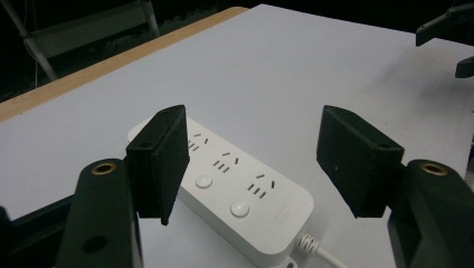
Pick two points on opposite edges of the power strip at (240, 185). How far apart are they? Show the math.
Real span ~ 7.2 cm
Endpoints: (214, 228), (257, 160)
Apparent span = sqrt((257 - 214)**2 + (228 - 160)**2) = 80 px
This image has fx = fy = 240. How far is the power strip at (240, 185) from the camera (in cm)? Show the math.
Depth = focal length * real span / apparent span = 240 * 7.2 / 80 = 21.6 cm
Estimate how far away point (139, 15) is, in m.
1.721
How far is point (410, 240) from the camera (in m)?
0.066
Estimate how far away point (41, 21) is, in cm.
148.0
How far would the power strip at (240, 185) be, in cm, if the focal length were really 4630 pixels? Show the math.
Depth = focal length * real span / apparent span = 4630 * 7.2 / 80 = 416.7 cm
